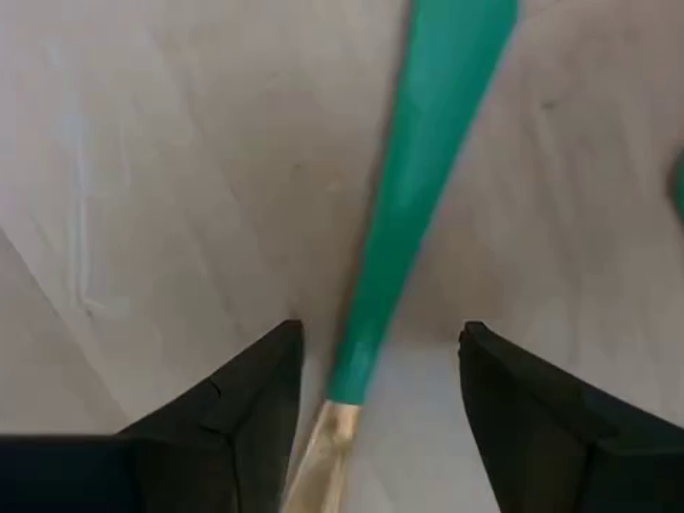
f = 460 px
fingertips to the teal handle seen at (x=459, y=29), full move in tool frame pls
0.6 in right; 2.6 in up; 0.4 in forward
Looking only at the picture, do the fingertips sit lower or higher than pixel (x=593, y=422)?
higher
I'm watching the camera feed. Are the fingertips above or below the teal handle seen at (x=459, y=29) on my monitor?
below
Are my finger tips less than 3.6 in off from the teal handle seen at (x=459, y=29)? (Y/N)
Y
